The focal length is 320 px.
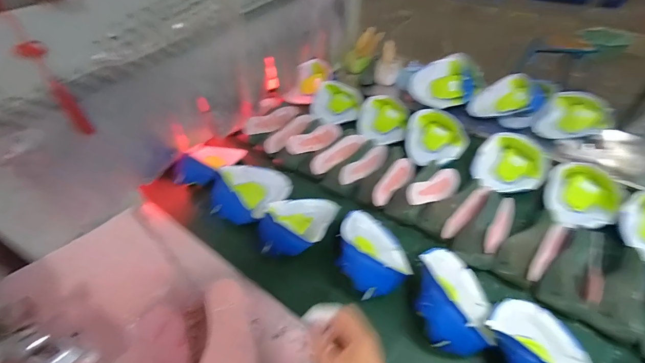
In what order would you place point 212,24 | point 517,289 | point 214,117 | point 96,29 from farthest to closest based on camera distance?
1. point 214,117
2. point 212,24
3. point 517,289
4. point 96,29

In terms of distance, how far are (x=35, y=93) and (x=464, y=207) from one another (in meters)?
0.870

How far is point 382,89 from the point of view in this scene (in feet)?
4.116

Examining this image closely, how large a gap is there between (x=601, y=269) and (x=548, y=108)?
544mm

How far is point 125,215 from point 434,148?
84.7cm

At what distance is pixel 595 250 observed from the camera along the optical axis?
26.22 inches

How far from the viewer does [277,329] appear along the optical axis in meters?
0.594

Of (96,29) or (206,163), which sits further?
(206,163)

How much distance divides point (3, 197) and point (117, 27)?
0.364 meters

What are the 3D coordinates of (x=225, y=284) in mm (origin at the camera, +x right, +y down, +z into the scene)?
(-166, 178, 552)

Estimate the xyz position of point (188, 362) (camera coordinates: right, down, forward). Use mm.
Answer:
(-229, 310, 550)

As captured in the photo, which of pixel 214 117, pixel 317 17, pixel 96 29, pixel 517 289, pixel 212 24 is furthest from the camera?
pixel 317 17

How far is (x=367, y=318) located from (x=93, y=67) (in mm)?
707

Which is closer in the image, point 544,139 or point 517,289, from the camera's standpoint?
point 517,289

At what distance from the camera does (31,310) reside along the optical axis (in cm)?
58.5

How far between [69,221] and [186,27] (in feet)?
1.617

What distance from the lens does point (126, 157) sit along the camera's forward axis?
728mm

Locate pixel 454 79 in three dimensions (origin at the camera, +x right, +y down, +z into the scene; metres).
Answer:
(0.441, -0.340, 1.052)

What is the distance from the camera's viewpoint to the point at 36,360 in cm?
40.5

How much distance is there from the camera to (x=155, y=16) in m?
0.659

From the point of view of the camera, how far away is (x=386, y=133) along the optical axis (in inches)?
40.07

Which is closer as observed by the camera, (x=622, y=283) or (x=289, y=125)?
(x=622, y=283)

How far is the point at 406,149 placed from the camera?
36.85 inches
